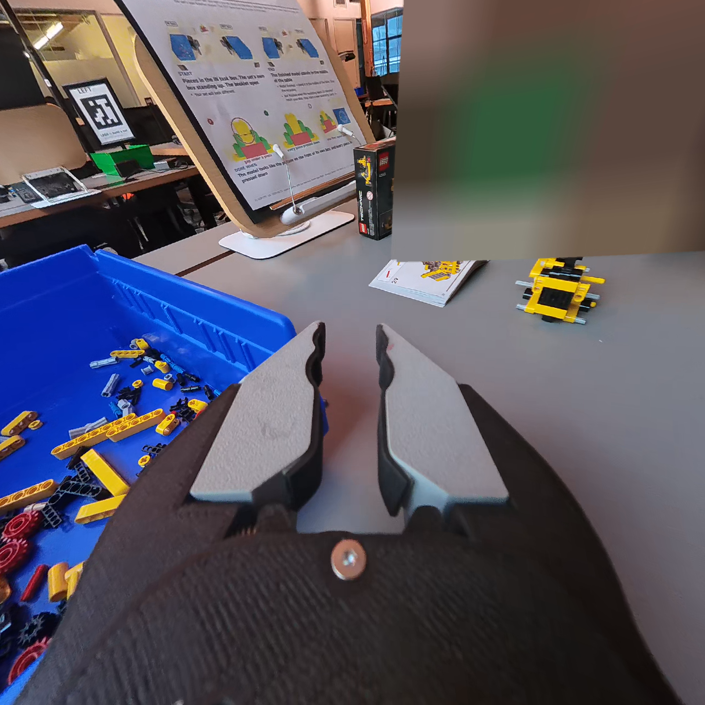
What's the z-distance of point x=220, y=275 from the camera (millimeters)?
Relative to the camera, point x=220, y=275 sits at a depth of 445 millimeters.

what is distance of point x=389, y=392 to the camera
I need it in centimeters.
From the lens, point x=389, y=392 is about 9.1 centimeters away.

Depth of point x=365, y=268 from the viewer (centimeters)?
Point x=365, y=268 has a depth from the camera of 40.4 centimeters.

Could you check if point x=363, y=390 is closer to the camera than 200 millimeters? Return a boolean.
false

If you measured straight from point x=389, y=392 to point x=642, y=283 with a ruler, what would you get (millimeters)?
Point x=389, y=392 and point x=642, y=283 are 365 millimeters apart.

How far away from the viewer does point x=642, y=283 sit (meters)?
The depth of point x=642, y=283 is 0.303 meters.

